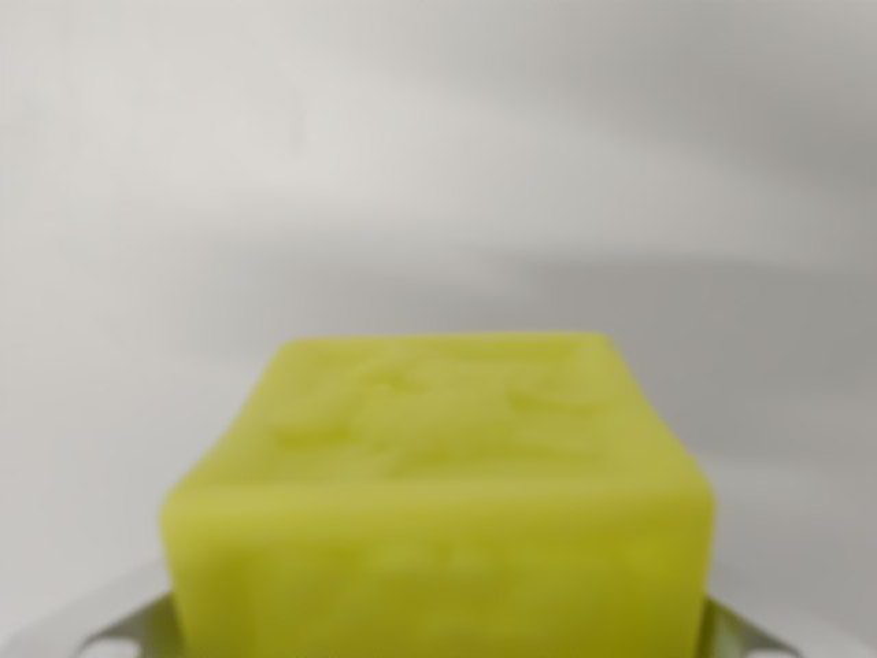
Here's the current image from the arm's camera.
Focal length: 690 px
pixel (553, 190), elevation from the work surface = 0 mm
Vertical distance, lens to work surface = 185 mm
